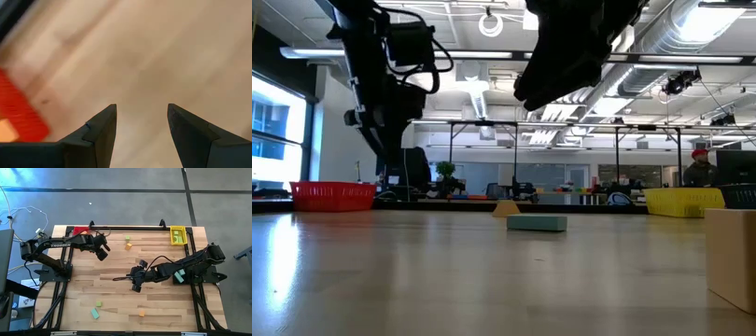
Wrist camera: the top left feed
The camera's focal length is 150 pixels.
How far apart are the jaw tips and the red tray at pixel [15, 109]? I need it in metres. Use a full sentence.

From the fingertips, the distance to the red tray at pixel [15, 109] comes to 0.176 meters.

